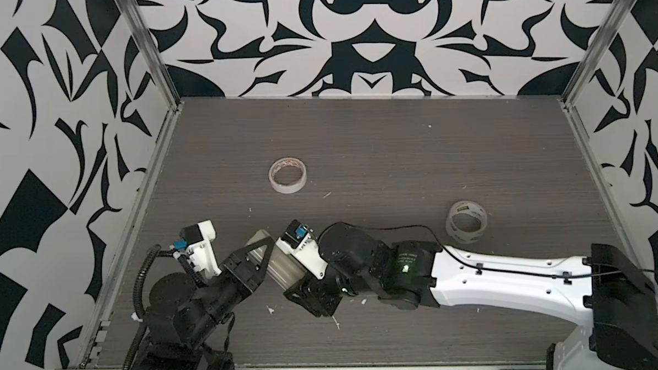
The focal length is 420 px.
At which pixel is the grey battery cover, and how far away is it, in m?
(291, 344), 0.819 m
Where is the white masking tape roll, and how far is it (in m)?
(289, 189), 1.030 m
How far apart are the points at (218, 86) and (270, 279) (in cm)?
71.8
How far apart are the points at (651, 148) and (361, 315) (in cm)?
74.3
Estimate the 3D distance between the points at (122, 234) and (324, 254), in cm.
70.3
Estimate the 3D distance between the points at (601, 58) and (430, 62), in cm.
45.5
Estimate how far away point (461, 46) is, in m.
1.128
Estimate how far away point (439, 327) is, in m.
0.842
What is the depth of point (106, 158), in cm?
95.8
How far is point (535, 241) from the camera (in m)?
0.951
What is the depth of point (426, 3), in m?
1.039
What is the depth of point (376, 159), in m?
1.092
